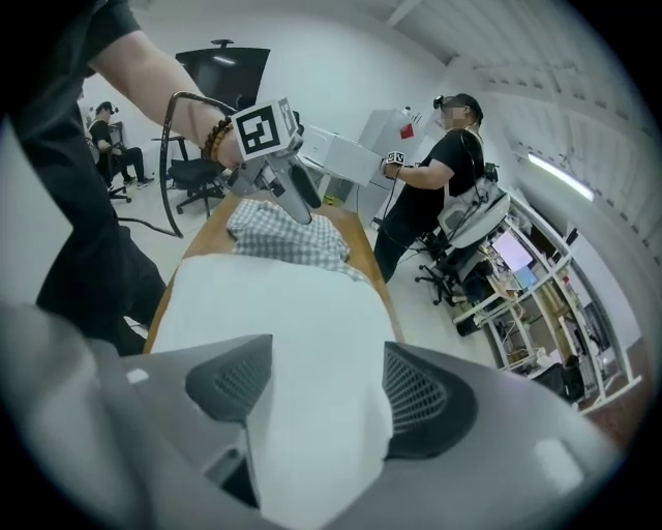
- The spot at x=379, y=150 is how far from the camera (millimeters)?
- 1343mm
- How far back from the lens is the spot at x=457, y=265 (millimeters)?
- 1387mm
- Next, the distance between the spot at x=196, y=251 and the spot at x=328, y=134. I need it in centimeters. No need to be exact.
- 109cm
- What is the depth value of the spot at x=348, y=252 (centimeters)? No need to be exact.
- 50cm
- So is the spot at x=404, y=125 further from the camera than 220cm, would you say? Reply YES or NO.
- NO
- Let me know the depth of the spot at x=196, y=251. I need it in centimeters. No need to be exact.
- 33cm
